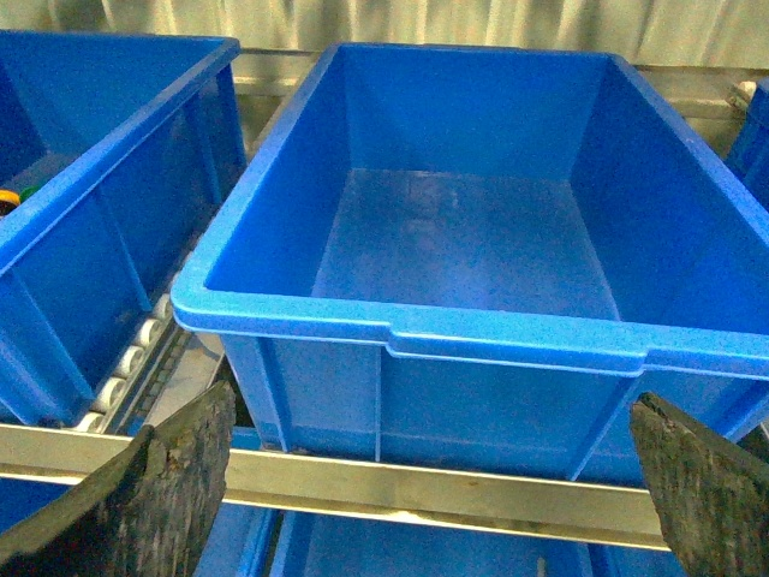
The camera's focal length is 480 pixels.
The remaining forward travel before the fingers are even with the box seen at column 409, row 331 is 10.6 cm.
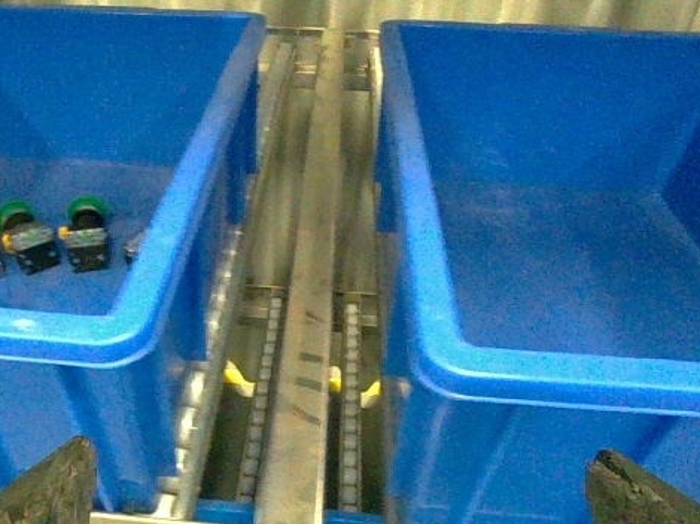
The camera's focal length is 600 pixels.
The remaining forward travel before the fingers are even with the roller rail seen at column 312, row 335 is 33.4 cm.
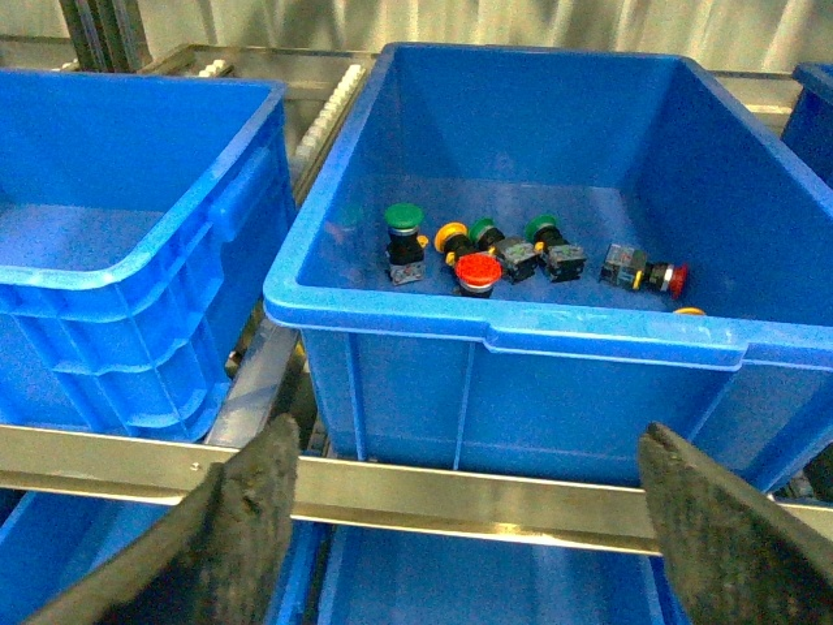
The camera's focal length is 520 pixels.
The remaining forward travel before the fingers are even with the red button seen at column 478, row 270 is 37.2 cm.
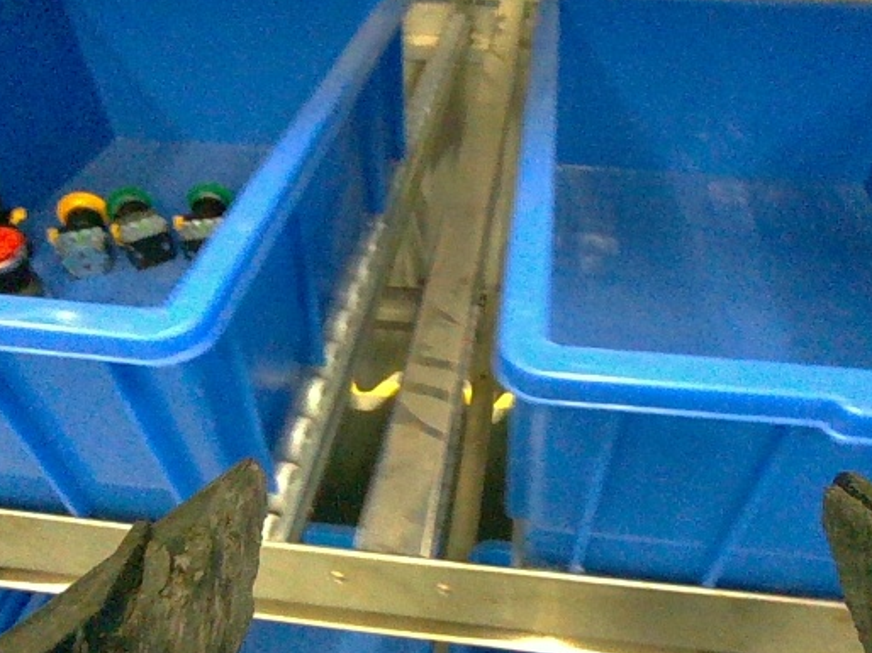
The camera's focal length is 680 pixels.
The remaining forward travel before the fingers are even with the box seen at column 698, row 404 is 11.5 cm.
